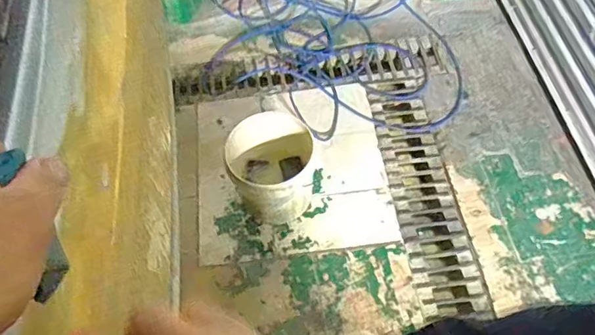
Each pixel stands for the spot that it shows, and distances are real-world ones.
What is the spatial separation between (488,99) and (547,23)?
359mm

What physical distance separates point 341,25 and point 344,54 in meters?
0.18

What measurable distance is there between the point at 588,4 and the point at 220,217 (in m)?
1.41

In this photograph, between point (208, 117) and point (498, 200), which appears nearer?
point (498, 200)

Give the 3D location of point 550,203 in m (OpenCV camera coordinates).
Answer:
(0.857, 0.121, 1.773)

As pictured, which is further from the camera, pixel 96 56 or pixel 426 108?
pixel 426 108

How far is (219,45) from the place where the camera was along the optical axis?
2.19m

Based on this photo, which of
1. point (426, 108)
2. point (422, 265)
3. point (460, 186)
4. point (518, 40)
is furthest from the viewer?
point (518, 40)

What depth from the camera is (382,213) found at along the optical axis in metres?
1.76

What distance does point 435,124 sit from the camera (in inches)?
77.22

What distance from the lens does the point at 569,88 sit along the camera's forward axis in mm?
1891

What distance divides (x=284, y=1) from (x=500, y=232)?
4.346ft

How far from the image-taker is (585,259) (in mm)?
1652

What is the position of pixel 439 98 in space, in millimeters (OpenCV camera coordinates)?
(549, -265, 2017)

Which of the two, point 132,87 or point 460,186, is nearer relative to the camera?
point 132,87

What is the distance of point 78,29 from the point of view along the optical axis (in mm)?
541

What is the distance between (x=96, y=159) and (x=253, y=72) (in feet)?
5.59

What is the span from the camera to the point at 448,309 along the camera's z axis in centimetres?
158.2

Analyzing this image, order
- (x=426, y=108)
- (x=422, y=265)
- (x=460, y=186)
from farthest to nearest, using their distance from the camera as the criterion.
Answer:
1. (x=426, y=108)
2. (x=460, y=186)
3. (x=422, y=265)

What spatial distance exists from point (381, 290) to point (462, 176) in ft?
1.72

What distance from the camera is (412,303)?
1559 millimetres

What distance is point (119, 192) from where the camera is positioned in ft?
1.45

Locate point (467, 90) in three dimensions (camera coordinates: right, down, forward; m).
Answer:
(0.662, -0.300, 2.028)
